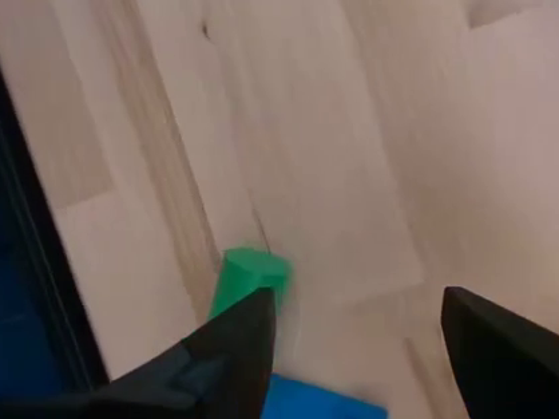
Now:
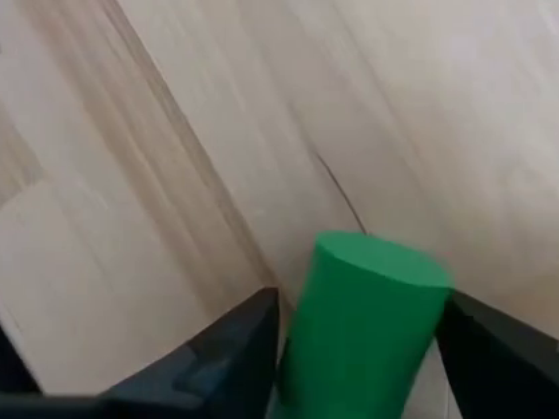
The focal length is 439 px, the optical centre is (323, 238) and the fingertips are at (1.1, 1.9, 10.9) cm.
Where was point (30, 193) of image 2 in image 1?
[104, 196]
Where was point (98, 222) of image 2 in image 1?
[140, 227]
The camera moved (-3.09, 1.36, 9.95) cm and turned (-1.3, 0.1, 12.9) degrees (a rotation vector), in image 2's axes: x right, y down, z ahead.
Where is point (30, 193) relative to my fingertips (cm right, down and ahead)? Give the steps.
Same point in image 1: (104, 196)
Lens distortion: small
With the camera's turn undone = (104, 196) rotated by (1.3, -0.1, -12.9) degrees = (98, 236)
Shift in x = 98 - 30 = 68 px
Pixels from centre = 98 - 323 = -225 px
Depth = (focal length * move right - pixels from centre * move ahead) / shift = (439 * (-3.09) - (-225) * 9.95) / 68 = (-1356.51 - (-2238.75)) / 68 = 882.24 / 68 = 13.0 cm
Right of the camera = (x - centre x) * depth / focal length = (30 - 323) * 13.0 / 439 = -8.7 cm
Down from the camera = (y - centre y) * depth / focal length = (193 - 238) * 13.0 / 439 = -1.3 cm
From the fingertips = (right, down, depth) - fingertips = (-8.7, -1.3, 13.0) - (1.1, 1.9, 10.9) = (-9.8, -3.2, 2.1) cm
Would the fingertips close on that exact spot? no
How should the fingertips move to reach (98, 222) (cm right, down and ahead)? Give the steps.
Same point in image 1: (140, 227)
Lens distortion: small
With the camera's turn undone = (140, 227) rotated by (1.3, -0.1, -12.9) degrees = (140, 258)
Shift in x = 140 - 98 = 42 px
Pixels from centre = 140 - 323 = -183 px
Depth = (focal length * move right - pixels from centre * move ahead) / shift = (439 * (-3.09) - (-183) * 9.95) / 42 = (-1356.51 - (-1820.85)) / 42 = 464.34 / 42 = 11.1 cm
Right of the camera = (x - centre x) * depth / focal length = (98 - 323) * 11.1 / 439 = -5.7 cm
Down from the camera = (y - centre y) * depth / focal length = (222 - 238) * 11.1 / 439 = -0.4 cm
From the fingertips = (right, down, depth) - fingertips = (-5.7, -0.4, 11.1) - (1.1, 1.9, 10.9) = (-6.8, -2.3, 0.2) cm
Would the fingertips close on that exact spot? no
